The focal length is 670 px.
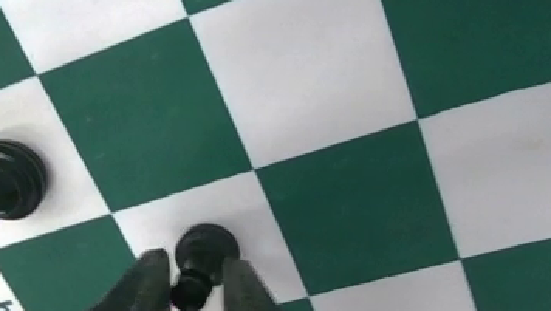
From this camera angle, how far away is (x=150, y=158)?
15.1 centimetres

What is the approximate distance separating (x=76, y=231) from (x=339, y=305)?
68mm

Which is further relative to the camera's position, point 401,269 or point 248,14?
point 401,269

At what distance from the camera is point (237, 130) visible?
0.147m

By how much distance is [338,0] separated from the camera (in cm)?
13.4

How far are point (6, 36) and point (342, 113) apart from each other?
0.074 metres

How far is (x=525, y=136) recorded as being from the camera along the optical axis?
14.4cm

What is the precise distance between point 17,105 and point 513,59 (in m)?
0.106

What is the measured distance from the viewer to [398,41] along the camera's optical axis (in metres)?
0.137

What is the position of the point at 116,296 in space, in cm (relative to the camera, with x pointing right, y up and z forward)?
(-2.8, -2.5, 11.3)

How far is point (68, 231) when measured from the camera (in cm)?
16.1

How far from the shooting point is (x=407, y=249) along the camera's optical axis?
157 mm

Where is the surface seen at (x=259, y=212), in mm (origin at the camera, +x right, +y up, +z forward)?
(-4, -13, 155)

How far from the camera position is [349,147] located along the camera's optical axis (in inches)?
5.79

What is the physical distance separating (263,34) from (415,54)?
31mm

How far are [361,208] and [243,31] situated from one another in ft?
0.158

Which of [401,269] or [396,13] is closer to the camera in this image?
[396,13]

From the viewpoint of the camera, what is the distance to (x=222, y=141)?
0.486 ft

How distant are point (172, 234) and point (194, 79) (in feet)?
0.131

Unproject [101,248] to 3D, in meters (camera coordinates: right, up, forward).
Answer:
(-0.044, -0.023, 0.162)
